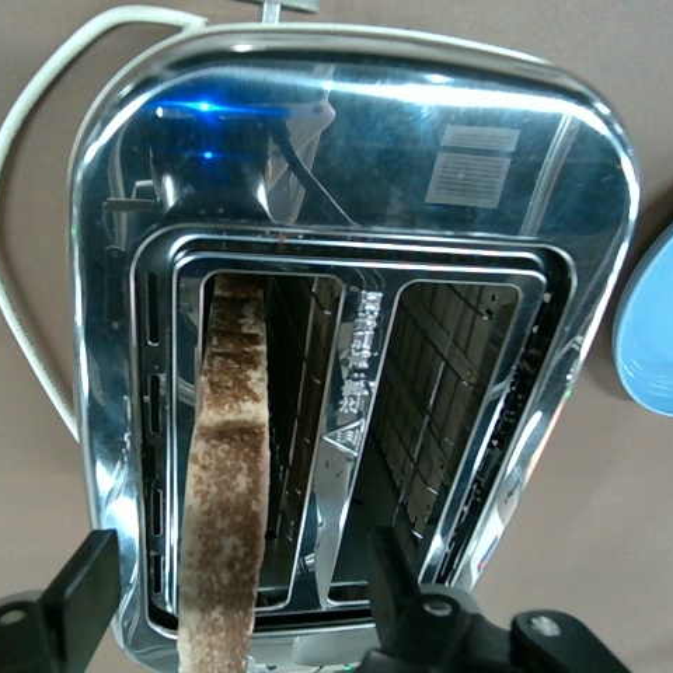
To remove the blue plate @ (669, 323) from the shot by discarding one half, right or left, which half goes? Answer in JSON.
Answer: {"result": "right"}
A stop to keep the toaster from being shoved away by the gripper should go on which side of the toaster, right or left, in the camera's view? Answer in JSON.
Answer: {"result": "right"}
